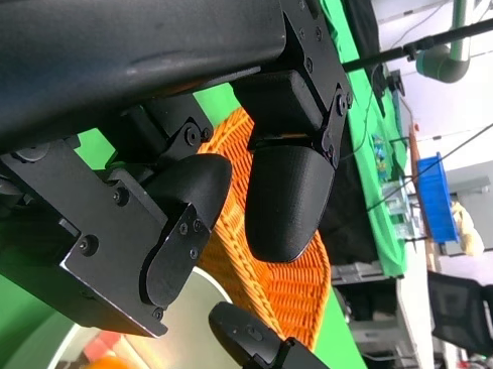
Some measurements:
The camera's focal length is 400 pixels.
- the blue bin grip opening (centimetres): 8
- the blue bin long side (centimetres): 26
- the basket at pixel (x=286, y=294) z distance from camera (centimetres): 56
